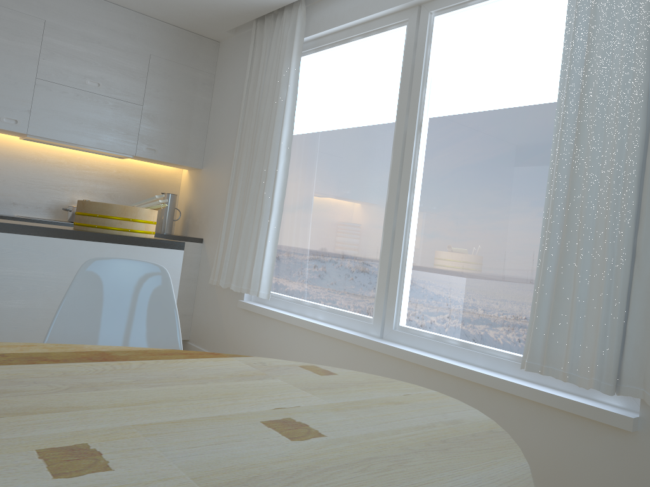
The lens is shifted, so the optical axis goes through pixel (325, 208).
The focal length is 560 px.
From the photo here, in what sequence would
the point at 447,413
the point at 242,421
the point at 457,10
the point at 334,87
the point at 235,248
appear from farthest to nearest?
the point at 235,248
the point at 334,87
the point at 457,10
the point at 447,413
the point at 242,421

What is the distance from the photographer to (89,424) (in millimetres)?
786

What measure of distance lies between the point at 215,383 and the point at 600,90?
6.19ft

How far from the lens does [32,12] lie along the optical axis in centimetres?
405

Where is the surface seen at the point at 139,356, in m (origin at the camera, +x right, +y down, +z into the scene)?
(-0.40, 0.32, 1.22)

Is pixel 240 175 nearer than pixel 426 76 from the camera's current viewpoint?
No

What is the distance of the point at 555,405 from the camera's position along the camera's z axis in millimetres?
2210

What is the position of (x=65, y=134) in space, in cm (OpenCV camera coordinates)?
(-195, -55, 422)

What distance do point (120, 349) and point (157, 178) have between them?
401 centimetres

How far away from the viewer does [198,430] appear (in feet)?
2.68

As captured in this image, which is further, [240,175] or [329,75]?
[240,175]

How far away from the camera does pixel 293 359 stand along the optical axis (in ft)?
11.8

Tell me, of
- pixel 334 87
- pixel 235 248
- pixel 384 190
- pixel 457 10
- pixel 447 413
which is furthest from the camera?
pixel 235 248

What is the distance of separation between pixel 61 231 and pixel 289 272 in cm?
180

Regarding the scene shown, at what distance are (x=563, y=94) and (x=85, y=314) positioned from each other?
2043 mm

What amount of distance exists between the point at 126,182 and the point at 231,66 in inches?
53.5

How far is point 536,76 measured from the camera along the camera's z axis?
8.65ft

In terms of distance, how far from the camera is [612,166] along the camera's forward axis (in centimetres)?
211

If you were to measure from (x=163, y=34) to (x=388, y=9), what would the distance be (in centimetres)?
219

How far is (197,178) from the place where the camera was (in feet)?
16.3

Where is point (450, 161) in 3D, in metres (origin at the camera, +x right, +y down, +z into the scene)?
(0.66, -0.25, 2.96)

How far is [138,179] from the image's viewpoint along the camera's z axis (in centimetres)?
498

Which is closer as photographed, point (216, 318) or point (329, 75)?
point (329, 75)
